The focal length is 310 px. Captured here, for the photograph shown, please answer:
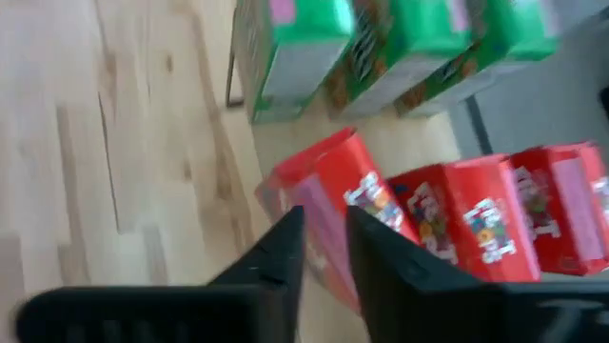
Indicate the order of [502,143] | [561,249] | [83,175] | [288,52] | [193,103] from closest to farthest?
[288,52] < [561,249] < [83,175] < [193,103] < [502,143]

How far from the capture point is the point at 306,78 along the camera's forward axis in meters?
0.187

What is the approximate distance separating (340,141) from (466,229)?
0.076m

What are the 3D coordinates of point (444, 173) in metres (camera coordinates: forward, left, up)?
(0.156, -0.071, -0.002)

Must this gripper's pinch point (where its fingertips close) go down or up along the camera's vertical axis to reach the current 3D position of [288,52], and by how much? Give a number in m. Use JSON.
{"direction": "up", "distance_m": 0.077}

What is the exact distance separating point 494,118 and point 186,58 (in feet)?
5.686

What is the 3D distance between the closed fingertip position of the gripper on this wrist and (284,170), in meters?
0.034

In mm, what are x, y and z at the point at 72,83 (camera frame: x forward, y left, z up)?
(358, 267, 101)

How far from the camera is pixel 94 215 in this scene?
0.339m

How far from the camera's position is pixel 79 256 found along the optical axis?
32.9 centimetres

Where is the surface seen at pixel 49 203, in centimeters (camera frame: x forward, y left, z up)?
(33.0, 27.1, -3.5)

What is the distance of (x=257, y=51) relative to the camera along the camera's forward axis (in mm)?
179

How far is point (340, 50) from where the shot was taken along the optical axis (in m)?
0.164

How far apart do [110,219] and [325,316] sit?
259mm

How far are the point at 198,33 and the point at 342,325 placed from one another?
385 mm

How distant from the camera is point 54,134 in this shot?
343 millimetres

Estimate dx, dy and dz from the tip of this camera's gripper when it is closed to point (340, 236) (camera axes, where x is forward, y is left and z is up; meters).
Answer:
(0.018, -0.005, -0.008)

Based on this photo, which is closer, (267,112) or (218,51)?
(267,112)

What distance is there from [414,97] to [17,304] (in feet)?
1.403

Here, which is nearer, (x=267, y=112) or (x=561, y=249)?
(x=561, y=249)

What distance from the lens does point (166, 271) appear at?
349 mm

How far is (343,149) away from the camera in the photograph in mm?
133

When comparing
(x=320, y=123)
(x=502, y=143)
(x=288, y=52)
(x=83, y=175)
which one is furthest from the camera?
(x=502, y=143)

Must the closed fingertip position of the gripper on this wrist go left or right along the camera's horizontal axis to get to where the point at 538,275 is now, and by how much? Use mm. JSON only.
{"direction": "right", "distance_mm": 105}

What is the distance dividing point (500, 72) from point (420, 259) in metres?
0.203

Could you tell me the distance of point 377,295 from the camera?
0.247ft

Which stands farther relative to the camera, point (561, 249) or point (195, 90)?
point (195, 90)
